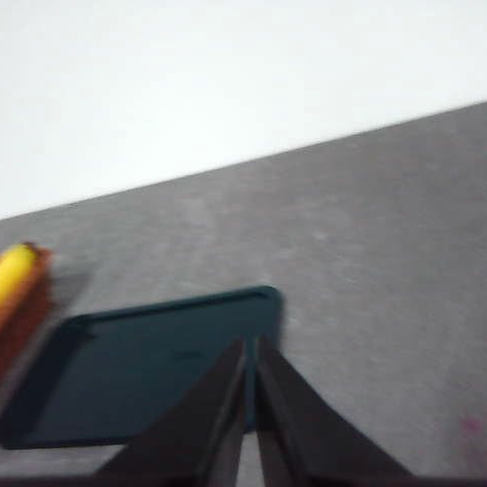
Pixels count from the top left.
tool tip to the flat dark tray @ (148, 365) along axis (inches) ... 10.0
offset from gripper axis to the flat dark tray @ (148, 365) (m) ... left: 0.093, down: 0.191
